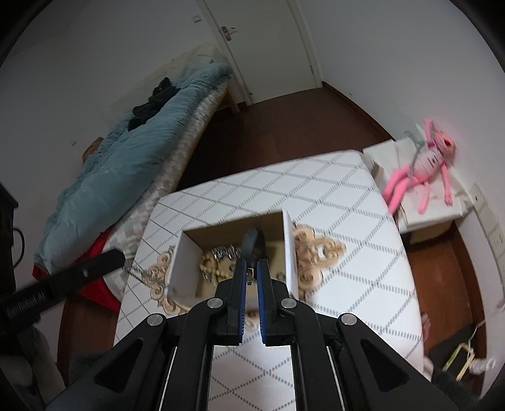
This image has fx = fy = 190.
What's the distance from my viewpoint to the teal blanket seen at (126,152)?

54.8 centimetres

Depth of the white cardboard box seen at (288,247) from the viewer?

22.6 centimetres

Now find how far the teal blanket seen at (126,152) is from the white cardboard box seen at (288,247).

62.6 centimetres

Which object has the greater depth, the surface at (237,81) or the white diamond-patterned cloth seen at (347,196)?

the surface at (237,81)

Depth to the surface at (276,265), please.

29.2 centimetres

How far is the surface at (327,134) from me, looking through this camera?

120.0 centimetres

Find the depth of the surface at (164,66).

149.1 centimetres

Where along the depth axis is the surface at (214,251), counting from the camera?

34.0 centimetres

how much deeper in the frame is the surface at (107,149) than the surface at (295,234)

100.7 centimetres

